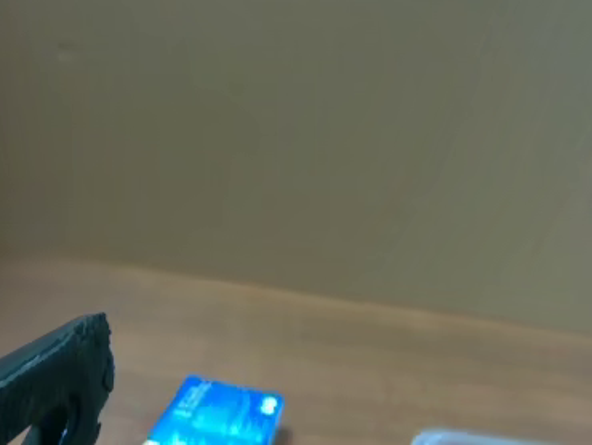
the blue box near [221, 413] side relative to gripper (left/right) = Left.
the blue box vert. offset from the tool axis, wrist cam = Down: 278 mm.
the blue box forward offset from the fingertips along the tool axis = 199 mm.
